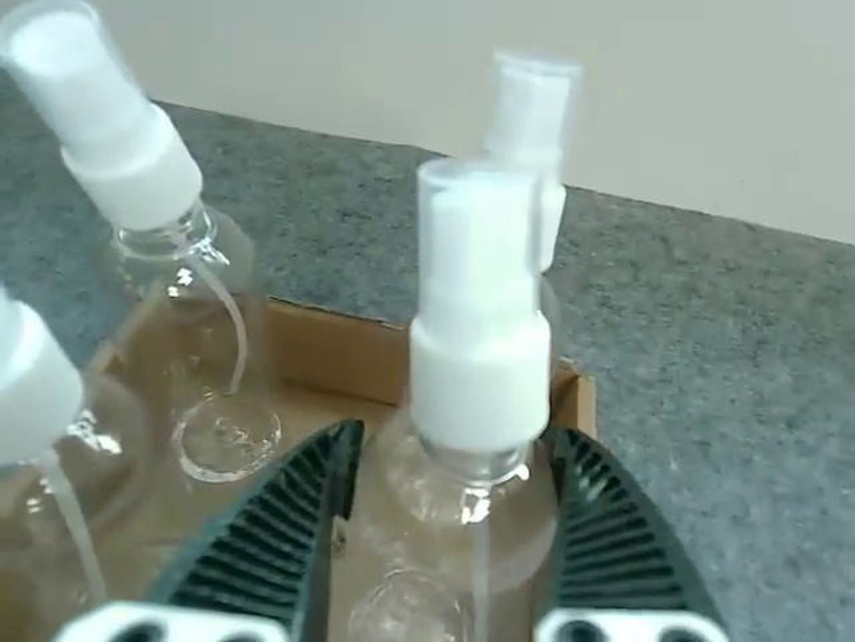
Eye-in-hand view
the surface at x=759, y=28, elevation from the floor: 9.8 cm
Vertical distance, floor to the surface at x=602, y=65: 6.9 cm
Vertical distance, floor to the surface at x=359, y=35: 6.0 cm
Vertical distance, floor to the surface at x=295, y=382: 0.0 cm
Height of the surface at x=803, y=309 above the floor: 0.0 cm
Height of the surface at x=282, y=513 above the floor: 10.9 cm
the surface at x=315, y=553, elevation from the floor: 10.9 cm
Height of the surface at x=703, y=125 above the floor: 5.0 cm
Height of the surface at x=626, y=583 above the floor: 11.6 cm
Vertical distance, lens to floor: 19.5 cm
